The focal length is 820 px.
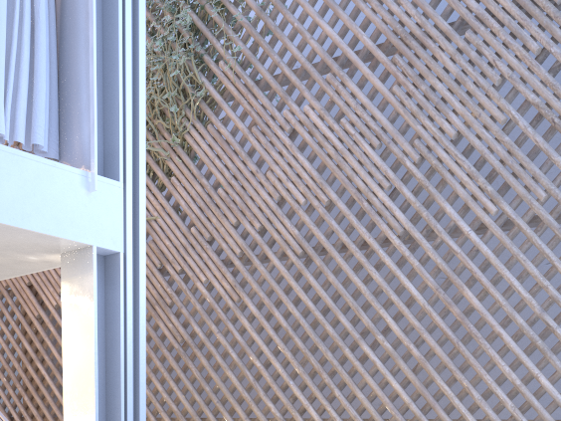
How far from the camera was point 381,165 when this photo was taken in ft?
12.9

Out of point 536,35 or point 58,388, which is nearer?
point 536,35

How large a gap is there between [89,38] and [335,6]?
2097 millimetres

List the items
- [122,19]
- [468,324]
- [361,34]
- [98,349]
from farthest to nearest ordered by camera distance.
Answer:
[361,34] → [468,324] → [122,19] → [98,349]

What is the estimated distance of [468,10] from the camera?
3.92 m

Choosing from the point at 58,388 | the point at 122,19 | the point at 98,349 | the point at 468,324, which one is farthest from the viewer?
the point at 58,388

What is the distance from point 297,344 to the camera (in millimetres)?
3990

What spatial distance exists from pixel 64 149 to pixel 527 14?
2106 millimetres

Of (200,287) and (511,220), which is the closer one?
(511,220)

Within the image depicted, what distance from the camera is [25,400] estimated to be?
5.18m

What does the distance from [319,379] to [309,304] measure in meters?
1.68

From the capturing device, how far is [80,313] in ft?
7.26

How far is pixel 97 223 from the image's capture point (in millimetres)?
2234

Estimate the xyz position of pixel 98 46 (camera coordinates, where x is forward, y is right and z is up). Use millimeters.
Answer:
(2433, -445, 360)

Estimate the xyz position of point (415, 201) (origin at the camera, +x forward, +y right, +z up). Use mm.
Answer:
(3784, 561, 35)

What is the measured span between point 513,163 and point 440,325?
643 mm

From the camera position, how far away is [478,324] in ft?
11.5

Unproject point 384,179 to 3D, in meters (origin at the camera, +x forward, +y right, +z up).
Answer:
(3.91, 0.44, 0.12)

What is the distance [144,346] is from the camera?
2.26 m

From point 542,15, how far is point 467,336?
115 centimetres

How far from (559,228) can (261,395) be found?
5.07ft

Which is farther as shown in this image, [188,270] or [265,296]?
[188,270]

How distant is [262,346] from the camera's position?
4.12m
